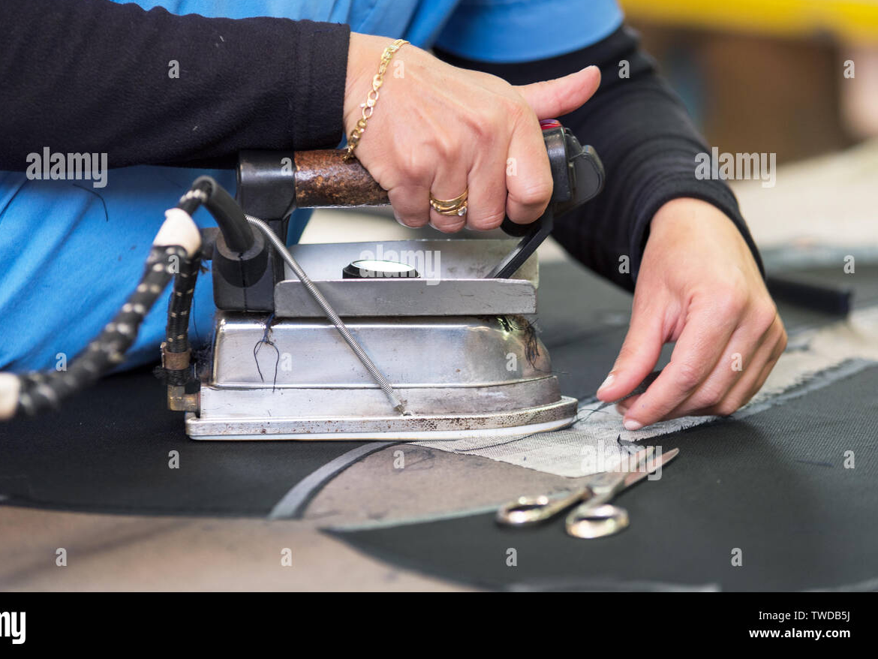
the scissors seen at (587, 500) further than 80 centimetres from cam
No.
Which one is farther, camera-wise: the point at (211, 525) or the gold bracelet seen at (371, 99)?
gold bracelet seen at (371, 99)
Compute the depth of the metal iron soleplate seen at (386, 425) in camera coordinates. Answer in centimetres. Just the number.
69.6
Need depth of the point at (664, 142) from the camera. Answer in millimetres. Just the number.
864
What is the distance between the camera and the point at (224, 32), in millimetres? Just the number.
673
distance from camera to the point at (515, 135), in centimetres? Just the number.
69.3
